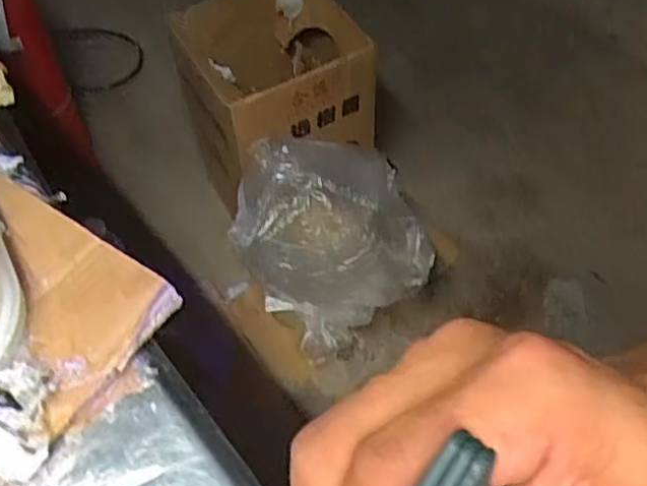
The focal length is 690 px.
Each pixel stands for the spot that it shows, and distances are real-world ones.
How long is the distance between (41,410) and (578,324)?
1113mm

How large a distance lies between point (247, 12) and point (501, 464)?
1.19m

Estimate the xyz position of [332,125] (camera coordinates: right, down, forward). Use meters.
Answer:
(0.015, -0.191, 1.114)

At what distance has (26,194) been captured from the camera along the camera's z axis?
383mm

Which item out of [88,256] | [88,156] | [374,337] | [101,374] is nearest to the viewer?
[101,374]

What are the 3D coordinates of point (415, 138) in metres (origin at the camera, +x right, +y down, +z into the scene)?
(0.200, -0.225, 1.479)

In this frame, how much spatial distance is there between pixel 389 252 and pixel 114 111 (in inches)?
31.33

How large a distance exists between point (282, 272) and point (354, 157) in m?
0.22

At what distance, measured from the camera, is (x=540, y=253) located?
1.19m

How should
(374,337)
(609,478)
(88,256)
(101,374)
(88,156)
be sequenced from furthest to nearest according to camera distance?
(88,156), (374,337), (88,256), (101,374), (609,478)

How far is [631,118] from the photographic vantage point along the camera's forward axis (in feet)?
4.58

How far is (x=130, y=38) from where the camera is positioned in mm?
1572

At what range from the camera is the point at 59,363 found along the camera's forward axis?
31.7cm

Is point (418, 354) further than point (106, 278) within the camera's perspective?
No

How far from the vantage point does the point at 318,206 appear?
88.4 centimetres

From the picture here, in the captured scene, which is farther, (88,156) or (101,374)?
(88,156)

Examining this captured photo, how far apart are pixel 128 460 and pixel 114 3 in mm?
1422

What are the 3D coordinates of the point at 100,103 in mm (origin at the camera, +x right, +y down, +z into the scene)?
(-466, -292, 1434)

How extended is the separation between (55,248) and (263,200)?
542 millimetres

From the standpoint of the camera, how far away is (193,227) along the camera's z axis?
1362mm

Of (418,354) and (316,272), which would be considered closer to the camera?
(418,354)

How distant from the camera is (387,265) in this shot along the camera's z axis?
948 mm

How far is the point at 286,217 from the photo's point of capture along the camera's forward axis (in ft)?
2.91
